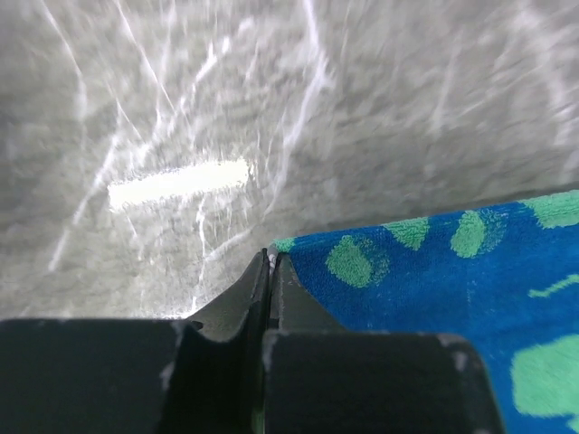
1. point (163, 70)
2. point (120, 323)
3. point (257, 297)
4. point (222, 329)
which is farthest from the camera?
point (163, 70)

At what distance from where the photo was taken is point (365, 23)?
181 millimetres

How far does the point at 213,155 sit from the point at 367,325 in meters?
0.119

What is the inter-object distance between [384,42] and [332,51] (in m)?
0.028

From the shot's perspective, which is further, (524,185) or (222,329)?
(524,185)

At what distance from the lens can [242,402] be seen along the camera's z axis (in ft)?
0.211

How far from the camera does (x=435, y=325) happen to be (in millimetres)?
184

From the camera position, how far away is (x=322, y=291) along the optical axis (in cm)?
17.3

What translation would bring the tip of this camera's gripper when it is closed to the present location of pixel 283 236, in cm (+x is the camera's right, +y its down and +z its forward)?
(0.3, -0.8, 4.1)

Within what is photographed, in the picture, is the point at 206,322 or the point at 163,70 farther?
the point at 163,70

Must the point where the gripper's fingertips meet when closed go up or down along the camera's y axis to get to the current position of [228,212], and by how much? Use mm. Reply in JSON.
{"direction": "up", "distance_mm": 22}

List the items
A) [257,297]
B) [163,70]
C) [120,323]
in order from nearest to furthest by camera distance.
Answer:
[120,323] → [257,297] → [163,70]

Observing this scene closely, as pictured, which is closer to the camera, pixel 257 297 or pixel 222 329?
pixel 222 329

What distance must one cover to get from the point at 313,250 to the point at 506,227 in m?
0.101

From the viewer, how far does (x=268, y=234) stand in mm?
190

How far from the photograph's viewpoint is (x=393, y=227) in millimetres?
175

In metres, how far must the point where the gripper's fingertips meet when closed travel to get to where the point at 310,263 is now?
0.025

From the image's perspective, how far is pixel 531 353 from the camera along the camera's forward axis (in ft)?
0.621

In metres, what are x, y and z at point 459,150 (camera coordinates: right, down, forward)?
(0.092, -0.037, 0.189)

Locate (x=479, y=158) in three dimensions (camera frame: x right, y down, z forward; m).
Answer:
(0.103, -0.033, 0.190)

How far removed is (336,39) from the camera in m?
0.181

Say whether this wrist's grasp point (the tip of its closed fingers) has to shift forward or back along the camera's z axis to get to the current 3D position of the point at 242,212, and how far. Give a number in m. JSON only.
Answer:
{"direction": "forward", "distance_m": 0.039}

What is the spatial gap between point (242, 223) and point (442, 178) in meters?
0.110

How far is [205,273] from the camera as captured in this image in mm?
191

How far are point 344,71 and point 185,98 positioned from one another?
0.273 feet

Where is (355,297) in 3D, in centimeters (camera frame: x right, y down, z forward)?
(3.4, 3.9, 17.7)

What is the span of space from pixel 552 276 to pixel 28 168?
0.918 feet
